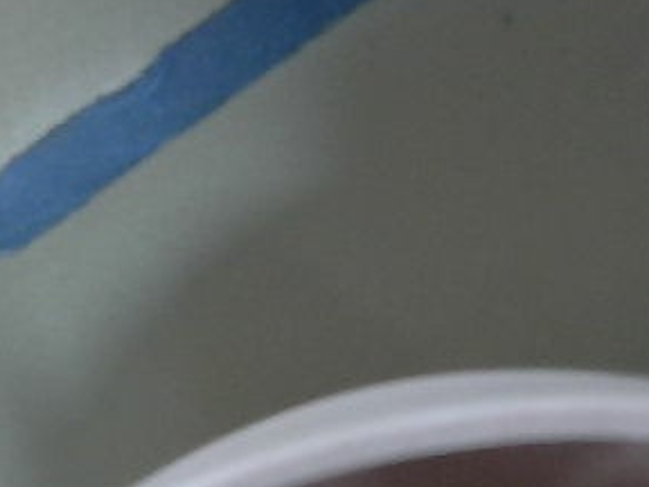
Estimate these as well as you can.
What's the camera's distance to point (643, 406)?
Roughly 14.7 cm
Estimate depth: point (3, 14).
Roughly 14.2 cm
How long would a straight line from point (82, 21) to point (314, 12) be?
Roughly 3.0 cm
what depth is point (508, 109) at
Roughly 14.4 cm
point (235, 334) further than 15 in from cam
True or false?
False
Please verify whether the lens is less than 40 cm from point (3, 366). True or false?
True
